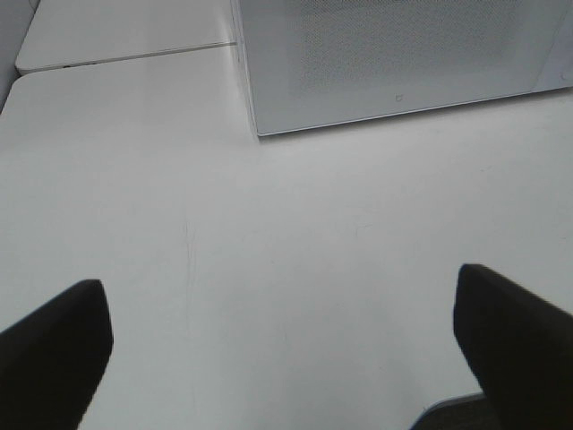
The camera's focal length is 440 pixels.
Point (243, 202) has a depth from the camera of four hundred seventy-eight millimetres.
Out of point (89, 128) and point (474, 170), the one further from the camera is point (89, 128).
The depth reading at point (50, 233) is four hundred seventy-one millimetres.
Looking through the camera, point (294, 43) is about four hundred thirty-nine millimetres away.
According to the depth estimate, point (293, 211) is four hundred sixty-two millimetres from the camera.
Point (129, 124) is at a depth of five hundred eighty-four millimetres.
